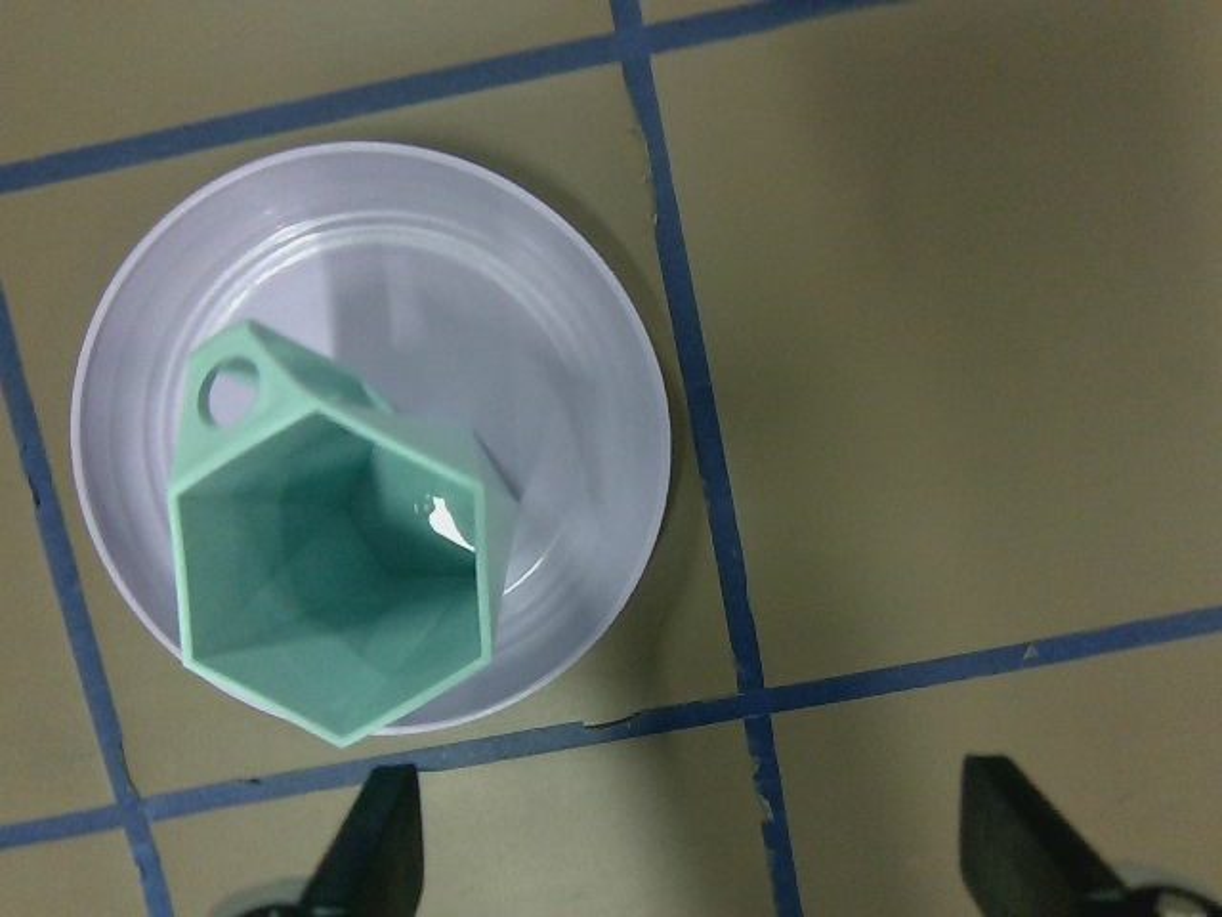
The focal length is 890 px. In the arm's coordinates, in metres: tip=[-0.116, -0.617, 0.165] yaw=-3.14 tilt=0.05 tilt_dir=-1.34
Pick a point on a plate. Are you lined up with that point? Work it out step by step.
Plate: pixel (405, 262)
Going straight down, the gripper lands at: (659, 591)
Error right in the picture ≈ -0.087 m
Error up in the picture ≈ 0.119 m
Picture right, in the arm's axes = (cos(yaw), sin(yaw)) = (cos(-3.14), sin(-3.14)) = (-1.000, -0.002)
Picture up, in the arm's axes = (-sin(yaw), cos(yaw)) = (0.002, -1.000)
Move = error right · picture right + error up · picture up = -0.087 · (-1.000, -0.002) + 0.119 · (0.002, -1.000) = (0.087, -0.119) m
Goal = tip + move = (-0.116, -0.617) + (0.087, -0.119) = (-0.029, -0.736) m
Distance to move = √(0.087² + (-0.119)²) = 0.147 m
Lined up (within 0.02 m)? 0.147 ≥ 0.02, so no
